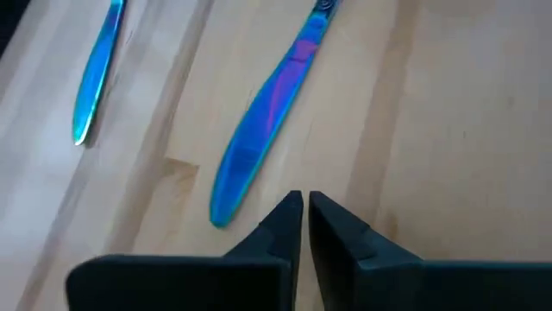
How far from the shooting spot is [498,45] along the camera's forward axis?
11.9 centimetres

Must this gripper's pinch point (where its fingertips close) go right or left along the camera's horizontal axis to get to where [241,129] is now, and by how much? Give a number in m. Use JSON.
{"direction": "left", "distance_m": 0.029}

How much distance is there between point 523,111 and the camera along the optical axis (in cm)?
11.1

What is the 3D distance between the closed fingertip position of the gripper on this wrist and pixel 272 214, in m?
0.029

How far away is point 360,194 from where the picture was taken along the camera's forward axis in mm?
121

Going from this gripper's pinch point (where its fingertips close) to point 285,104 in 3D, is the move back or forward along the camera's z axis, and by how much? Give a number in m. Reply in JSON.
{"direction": "forward", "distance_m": 0.028}

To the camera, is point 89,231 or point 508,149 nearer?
point 508,149

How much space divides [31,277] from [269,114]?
17.0cm

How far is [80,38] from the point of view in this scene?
8.28 inches

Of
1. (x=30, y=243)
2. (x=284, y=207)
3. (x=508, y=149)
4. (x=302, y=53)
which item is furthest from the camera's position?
(x=30, y=243)

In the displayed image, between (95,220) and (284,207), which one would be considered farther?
(95,220)

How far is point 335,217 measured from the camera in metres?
0.080

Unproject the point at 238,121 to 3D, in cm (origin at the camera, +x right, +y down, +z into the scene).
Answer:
(-2.1, -2.0, 14.9)

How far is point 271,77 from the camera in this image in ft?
0.479

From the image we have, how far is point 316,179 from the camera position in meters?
0.128

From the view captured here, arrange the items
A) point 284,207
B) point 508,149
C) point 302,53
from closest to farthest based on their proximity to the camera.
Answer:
point 284,207, point 508,149, point 302,53

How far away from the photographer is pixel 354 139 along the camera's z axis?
129 millimetres

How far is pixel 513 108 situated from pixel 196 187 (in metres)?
0.146

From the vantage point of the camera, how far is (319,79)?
0.142 m

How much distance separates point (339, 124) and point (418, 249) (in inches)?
2.47

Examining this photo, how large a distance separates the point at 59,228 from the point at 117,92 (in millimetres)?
91

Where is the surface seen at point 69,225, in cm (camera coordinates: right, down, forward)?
(-12.5, 3.9, 16.5)

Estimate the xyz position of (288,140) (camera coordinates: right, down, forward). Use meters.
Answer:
(0.005, -0.009, 0.137)

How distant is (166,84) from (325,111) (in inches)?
3.92

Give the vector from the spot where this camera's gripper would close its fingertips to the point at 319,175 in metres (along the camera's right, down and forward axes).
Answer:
(0.009, -0.011, 0.019)

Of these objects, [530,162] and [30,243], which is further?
[30,243]

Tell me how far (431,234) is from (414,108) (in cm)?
5.5
